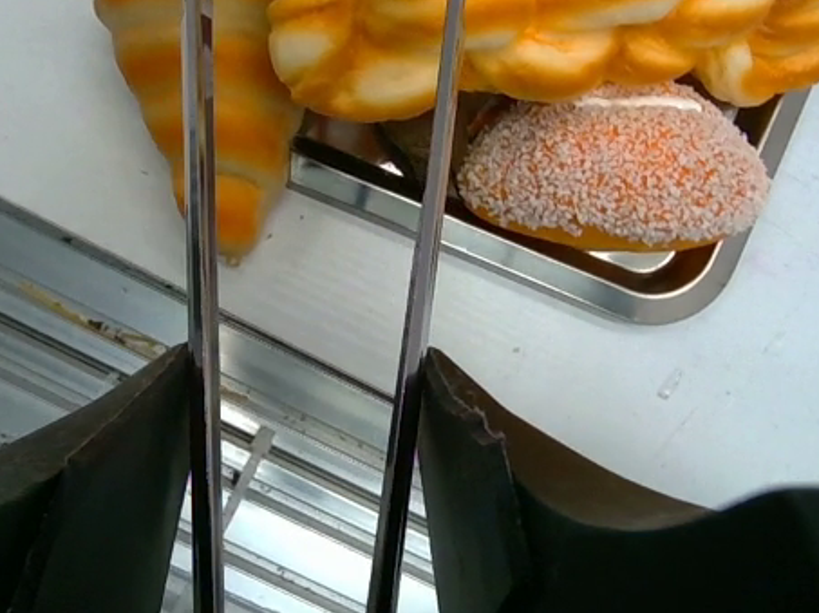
Question: If the robot visits the croissant first and then the pinkish sprinkled roll, which way does it travel between them, left or right?
Answer: right

Question: Moving rightward in the image from the croissant, is the gripper heading away from or toward the pinkish sprinkled roll?
Answer: toward

